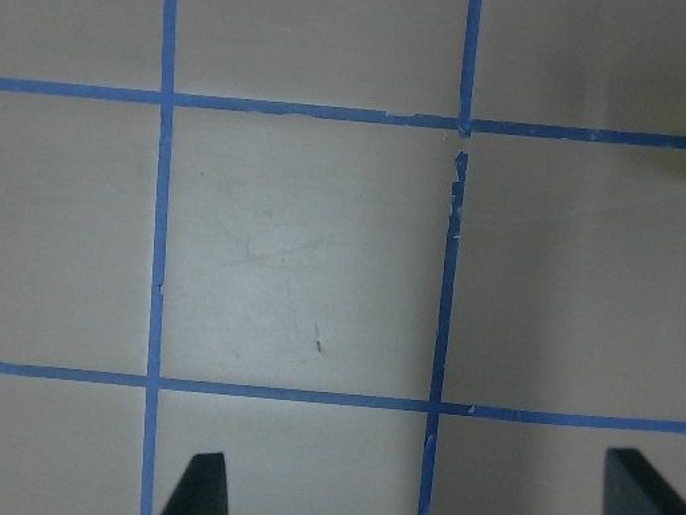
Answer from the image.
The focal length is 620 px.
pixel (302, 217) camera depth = 20 inches
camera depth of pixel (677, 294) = 20 inches
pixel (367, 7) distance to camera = 19 inches
